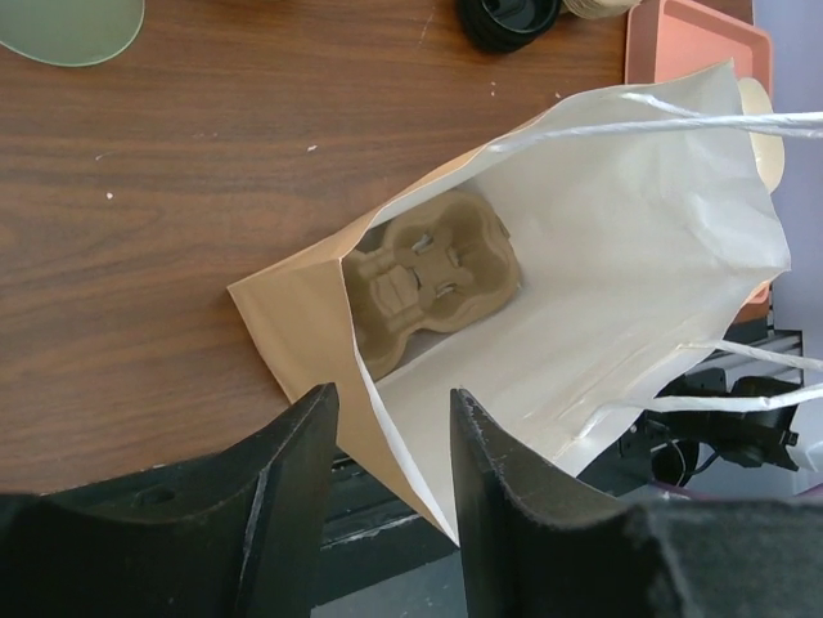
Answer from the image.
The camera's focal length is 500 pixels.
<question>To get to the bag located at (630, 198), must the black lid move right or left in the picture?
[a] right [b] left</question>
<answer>[a] right</answer>
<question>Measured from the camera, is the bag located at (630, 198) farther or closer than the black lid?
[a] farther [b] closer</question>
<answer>[b] closer</answer>
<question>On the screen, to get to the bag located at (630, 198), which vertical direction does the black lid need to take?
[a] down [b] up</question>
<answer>[a] down</answer>
